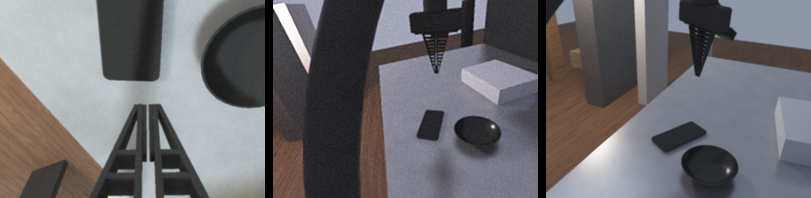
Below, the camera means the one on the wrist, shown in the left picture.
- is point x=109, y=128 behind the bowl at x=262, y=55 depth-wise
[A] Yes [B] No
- [A] Yes
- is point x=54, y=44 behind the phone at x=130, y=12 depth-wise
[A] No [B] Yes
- [B] Yes
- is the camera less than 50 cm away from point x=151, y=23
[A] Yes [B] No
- [A] Yes
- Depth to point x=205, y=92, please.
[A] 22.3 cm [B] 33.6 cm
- [B] 33.6 cm
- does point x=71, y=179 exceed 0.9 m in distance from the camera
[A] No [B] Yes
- [B] Yes
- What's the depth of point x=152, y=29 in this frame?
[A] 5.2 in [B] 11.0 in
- [B] 11.0 in
